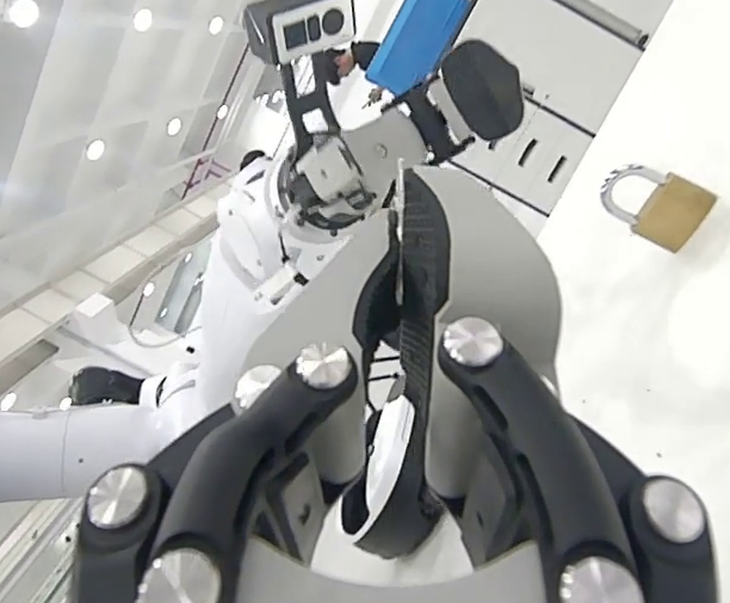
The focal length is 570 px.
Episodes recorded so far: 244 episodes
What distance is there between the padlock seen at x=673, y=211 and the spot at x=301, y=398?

33.2 centimetres

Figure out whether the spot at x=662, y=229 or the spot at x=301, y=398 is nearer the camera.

The spot at x=301, y=398

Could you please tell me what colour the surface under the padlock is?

White

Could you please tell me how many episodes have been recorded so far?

244 episodes

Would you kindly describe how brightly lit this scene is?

Brightly lit

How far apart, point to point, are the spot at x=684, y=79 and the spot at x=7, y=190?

464.7 centimetres

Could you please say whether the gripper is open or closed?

The gripper looks closed, or very nearly so.

